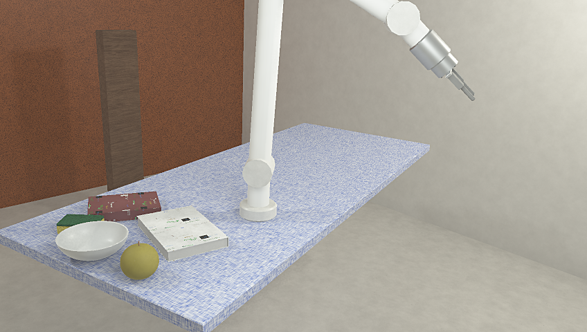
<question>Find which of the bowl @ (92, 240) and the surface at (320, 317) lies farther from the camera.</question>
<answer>the surface at (320, 317)</answer>
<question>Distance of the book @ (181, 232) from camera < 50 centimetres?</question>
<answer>no</answer>
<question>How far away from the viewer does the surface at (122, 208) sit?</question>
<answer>about 126 centimetres</answer>
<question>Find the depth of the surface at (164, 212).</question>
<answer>about 125 centimetres</answer>
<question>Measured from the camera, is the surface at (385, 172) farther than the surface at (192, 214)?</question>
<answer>yes</answer>
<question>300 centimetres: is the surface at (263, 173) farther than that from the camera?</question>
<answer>no</answer>
